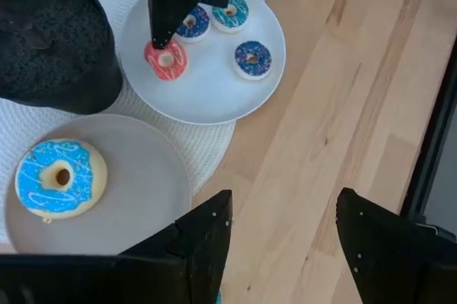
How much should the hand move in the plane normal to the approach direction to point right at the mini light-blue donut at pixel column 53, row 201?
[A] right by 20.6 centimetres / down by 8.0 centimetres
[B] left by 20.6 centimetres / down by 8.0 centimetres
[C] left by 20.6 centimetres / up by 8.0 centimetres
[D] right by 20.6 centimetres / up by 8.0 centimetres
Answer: B
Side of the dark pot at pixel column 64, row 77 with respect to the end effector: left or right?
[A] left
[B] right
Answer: A
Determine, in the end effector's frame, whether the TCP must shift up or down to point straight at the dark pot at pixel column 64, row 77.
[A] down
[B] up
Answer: B
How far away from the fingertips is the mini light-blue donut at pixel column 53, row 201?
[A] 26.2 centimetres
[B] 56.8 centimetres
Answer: A
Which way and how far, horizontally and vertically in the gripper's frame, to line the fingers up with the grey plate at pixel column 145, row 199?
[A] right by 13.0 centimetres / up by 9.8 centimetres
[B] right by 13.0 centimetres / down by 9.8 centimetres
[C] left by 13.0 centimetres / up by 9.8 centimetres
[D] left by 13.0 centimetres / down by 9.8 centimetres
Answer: D
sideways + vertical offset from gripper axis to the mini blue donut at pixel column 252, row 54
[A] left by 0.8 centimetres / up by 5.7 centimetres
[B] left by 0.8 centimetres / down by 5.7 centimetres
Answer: A
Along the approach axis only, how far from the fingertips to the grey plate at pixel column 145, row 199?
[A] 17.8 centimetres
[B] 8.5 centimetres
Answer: A
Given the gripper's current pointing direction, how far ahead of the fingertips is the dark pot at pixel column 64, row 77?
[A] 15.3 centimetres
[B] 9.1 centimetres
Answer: A
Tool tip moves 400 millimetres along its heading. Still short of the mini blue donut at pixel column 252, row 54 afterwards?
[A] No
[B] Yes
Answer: A
